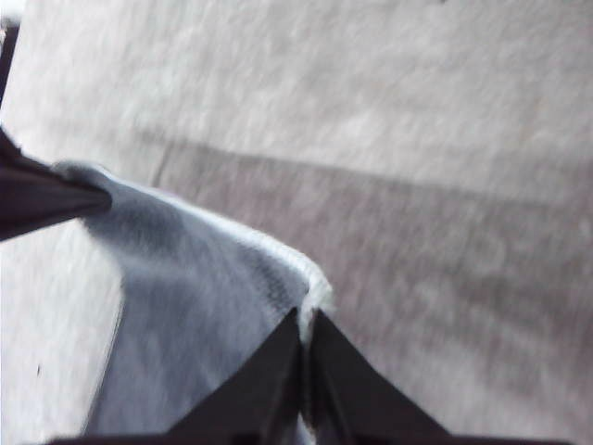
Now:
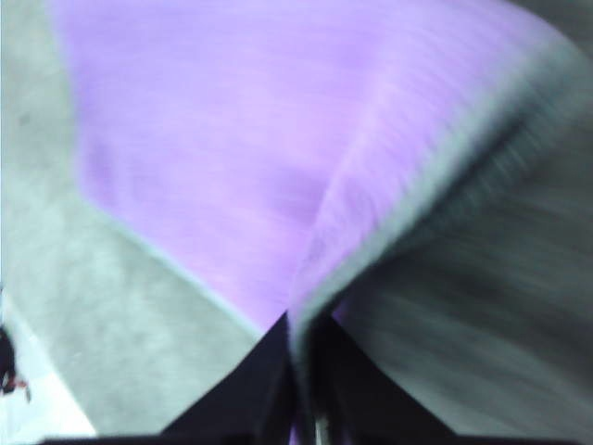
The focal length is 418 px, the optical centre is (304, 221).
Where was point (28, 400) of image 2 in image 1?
out of view
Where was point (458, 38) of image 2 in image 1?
out of view
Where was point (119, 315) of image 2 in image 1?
out of view
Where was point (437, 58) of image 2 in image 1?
out of view
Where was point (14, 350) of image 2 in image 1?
out of view
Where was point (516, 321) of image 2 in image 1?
out of view
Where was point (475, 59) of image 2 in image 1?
out of view
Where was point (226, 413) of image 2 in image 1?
on the gripper
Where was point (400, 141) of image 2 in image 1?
out of view
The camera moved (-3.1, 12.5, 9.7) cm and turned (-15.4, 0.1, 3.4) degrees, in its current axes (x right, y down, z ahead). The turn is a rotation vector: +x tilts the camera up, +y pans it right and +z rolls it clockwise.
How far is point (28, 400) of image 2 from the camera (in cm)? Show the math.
In image 1: out of view, so can't triangulate
Depth ≈ 41.4 cm
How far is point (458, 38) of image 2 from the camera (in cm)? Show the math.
In image 1: out of view, so can't triangulate
Depth ≈ 9.9 cm
